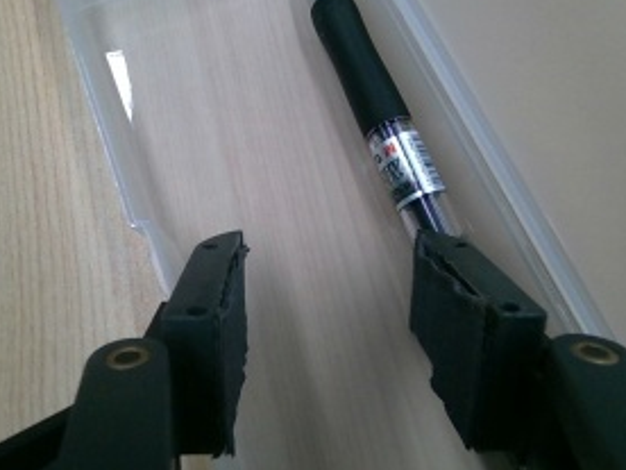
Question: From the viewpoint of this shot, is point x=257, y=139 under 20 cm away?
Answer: yes

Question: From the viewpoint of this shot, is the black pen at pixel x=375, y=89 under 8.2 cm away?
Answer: no

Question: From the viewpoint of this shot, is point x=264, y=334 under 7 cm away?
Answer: no

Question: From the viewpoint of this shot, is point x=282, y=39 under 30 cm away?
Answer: yes

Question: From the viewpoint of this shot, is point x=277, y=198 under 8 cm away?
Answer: no

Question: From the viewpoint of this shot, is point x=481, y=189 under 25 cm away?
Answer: yes

